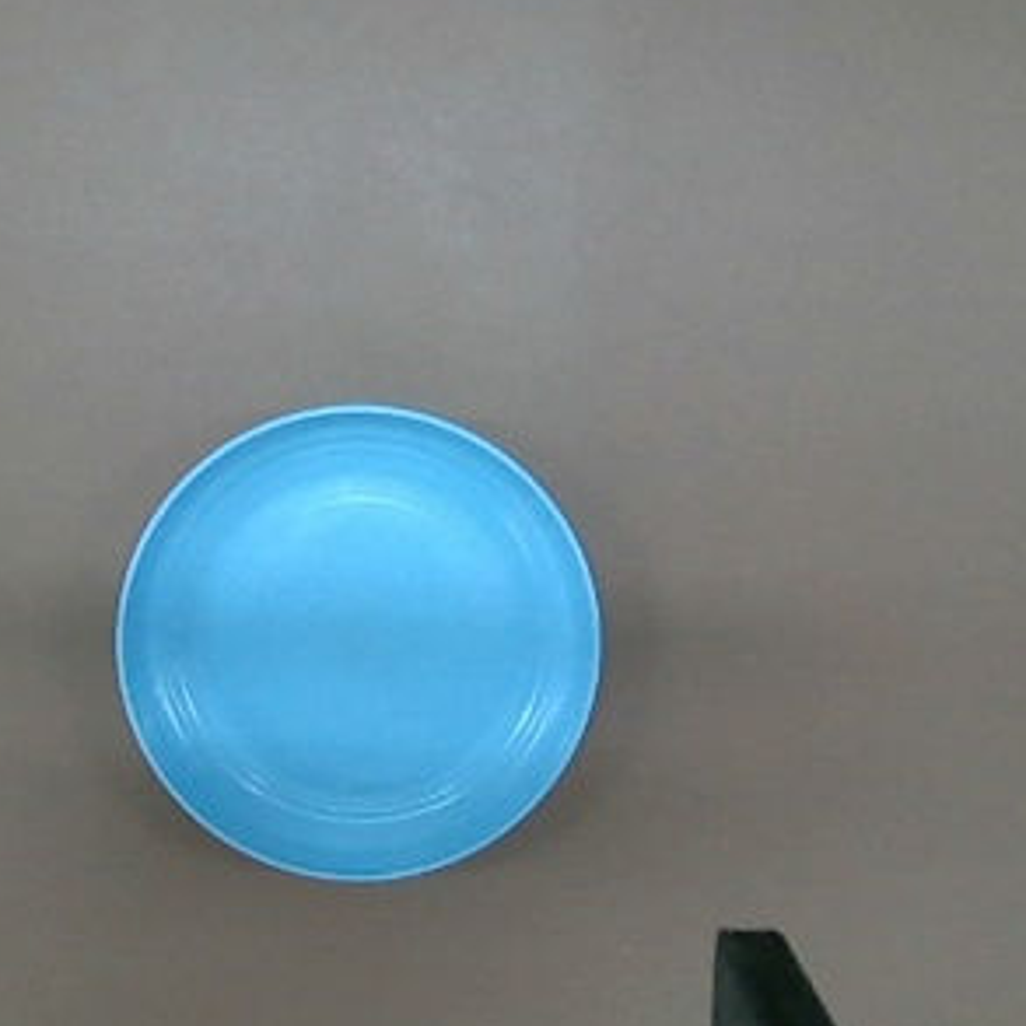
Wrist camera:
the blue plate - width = 19.7 centimeters
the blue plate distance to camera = 57.2 centimeters
